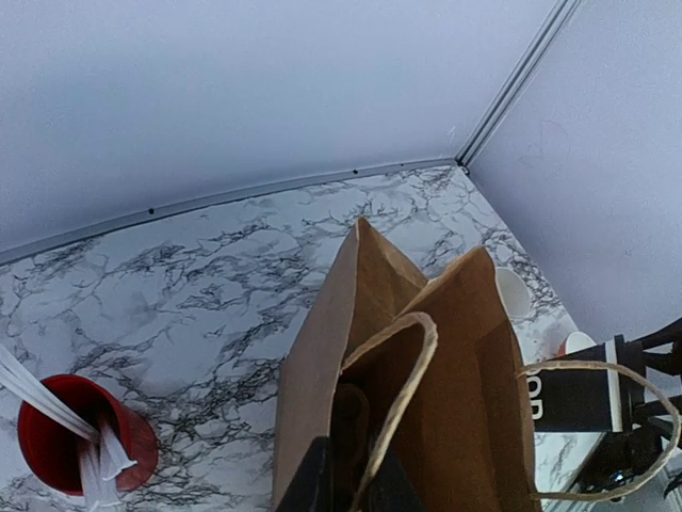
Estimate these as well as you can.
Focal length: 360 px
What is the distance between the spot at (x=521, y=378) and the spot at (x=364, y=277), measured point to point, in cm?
11.1 cm
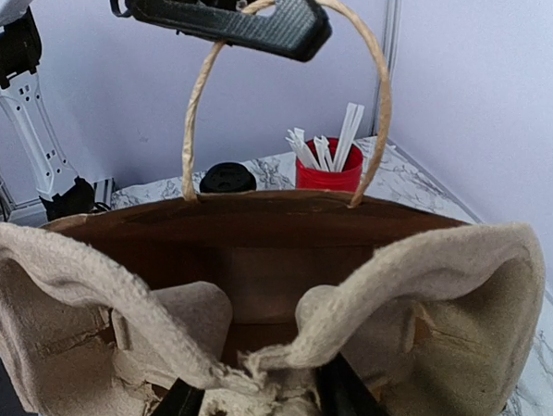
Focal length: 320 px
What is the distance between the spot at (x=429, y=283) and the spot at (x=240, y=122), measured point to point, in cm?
71.0 cm
